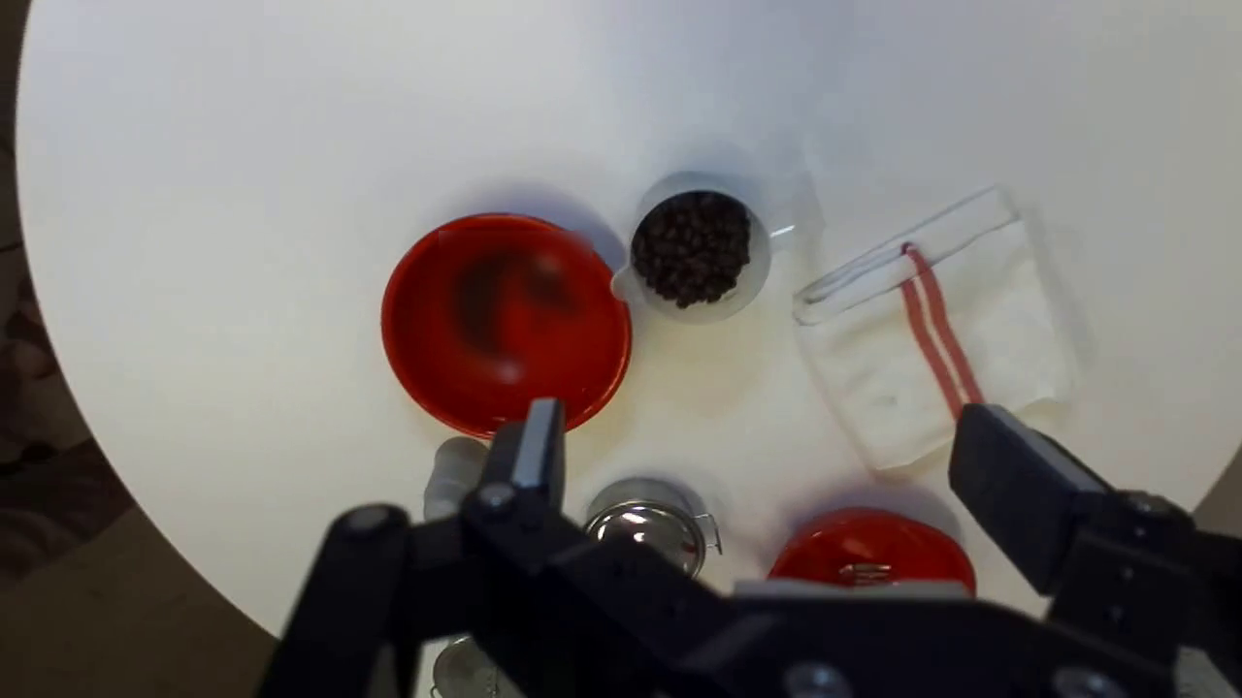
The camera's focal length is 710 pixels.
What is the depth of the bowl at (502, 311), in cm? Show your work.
True span: about 16.7 cm
Opposite edges: (383, 336), (627, 310)
Span in pixels = sqrt((627 - 383)^2 + (336 - 310)^2) = 245 px
Distance = focal length * true span / span in pixels = 710 * 16.7 / 245 = 48.4 cm
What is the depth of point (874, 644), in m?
0.09
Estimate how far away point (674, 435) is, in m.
0.57
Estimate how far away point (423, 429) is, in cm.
57.3
